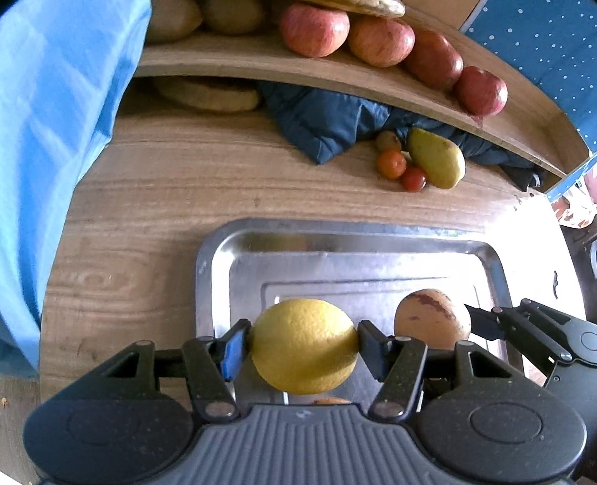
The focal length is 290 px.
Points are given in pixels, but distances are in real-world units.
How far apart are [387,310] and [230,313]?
120mm

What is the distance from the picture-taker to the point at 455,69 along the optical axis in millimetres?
234

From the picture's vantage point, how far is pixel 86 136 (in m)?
0.150

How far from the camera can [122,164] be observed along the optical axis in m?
0.210

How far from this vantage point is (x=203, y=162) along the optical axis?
0.231m

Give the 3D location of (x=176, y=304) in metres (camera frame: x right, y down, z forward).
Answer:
(-0.082, 0.041, 0.177)

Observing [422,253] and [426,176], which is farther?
[426,176]

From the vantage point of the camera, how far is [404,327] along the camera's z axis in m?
0.158

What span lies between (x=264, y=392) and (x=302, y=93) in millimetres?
245

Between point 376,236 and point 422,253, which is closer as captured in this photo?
point 376,236

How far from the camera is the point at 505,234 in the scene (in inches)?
11.78

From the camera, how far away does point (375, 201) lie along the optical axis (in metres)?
0.260

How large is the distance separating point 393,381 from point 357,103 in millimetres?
242

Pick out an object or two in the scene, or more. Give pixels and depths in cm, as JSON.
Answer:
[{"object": "yellow lemon", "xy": [304, 346], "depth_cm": 11.8}, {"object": "steel tray", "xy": [341, 236], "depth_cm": 21.6}]

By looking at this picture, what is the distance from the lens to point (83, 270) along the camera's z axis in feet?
0.544

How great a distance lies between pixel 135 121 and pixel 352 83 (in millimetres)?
211

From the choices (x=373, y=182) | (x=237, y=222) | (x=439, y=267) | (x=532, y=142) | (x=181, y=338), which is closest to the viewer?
(x=181, y=338)

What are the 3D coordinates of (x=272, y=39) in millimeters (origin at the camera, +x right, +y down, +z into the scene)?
(-27, -199, 228)
